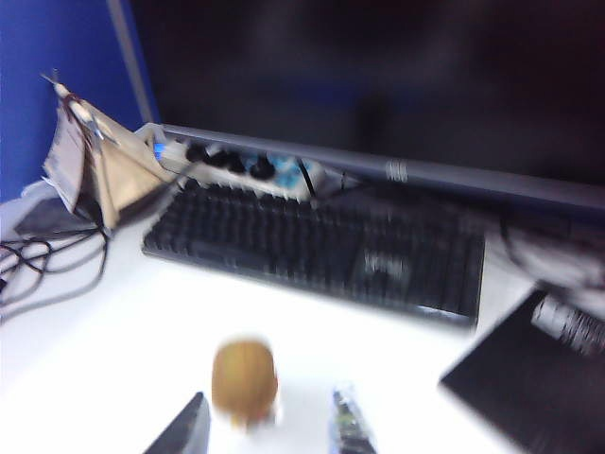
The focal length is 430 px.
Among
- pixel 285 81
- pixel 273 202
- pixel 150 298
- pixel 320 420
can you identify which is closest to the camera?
pixel 320 420

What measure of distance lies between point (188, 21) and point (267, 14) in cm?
9.7

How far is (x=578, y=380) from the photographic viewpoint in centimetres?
43.7

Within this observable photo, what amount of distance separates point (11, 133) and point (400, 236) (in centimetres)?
56.2

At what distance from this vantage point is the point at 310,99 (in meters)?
0.470

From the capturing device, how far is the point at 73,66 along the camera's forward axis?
25.91 inches

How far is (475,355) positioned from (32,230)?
601 millimetres

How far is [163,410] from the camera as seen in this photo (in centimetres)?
42.9

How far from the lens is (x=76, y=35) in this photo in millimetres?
645

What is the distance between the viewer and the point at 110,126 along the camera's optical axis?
56.1 cm

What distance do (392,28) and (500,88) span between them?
11.1cm

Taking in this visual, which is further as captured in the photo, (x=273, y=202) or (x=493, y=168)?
(x=273, y=202)

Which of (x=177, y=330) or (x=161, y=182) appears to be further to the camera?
(x=161, y=182)

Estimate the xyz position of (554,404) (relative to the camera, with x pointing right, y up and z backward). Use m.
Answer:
(0.240, -0.174, -0.420)

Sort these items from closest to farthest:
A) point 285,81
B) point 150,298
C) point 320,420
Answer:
point 320,420, point 285,81, point 150,298

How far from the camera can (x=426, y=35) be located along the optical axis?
38.1 cm

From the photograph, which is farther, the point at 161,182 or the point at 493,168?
the point at 161,182

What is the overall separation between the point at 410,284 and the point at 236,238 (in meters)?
0.226

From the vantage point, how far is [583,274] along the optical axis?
539 millimetres

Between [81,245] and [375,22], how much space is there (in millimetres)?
489

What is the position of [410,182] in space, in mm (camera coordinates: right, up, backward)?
(118, 50, -493)

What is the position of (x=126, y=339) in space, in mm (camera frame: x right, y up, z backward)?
(-207, -129, -493)

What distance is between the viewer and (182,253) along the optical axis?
563 mm
